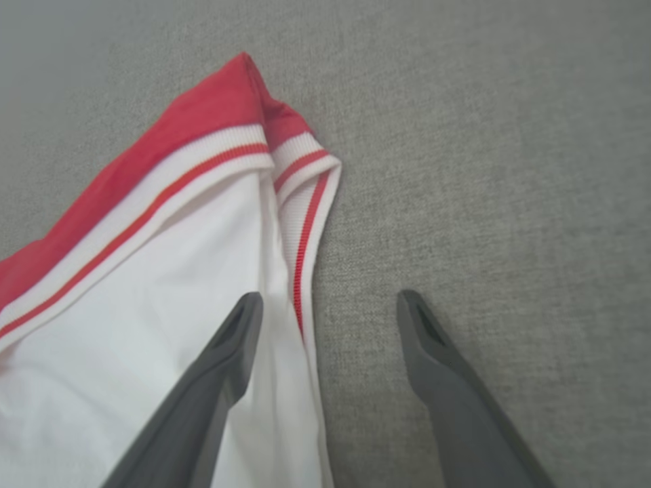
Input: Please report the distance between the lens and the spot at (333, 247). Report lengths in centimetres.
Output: 11.0 cm
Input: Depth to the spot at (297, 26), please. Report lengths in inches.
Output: 5.8 in
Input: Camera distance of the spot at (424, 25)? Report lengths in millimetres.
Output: 120 mm
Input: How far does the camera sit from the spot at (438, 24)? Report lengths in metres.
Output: 0.118 m
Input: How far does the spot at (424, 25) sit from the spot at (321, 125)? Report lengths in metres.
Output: 0.048 m
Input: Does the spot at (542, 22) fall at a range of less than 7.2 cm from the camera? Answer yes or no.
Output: no
